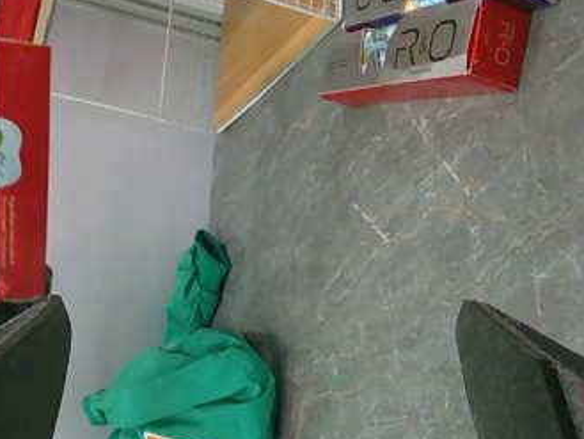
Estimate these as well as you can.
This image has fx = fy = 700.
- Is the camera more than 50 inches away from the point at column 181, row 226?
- no
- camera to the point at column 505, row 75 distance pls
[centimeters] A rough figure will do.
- 41 centimeters
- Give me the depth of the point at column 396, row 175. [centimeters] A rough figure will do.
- 52 centimeters
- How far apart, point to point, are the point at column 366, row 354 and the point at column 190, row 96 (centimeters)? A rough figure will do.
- 55 centimeters
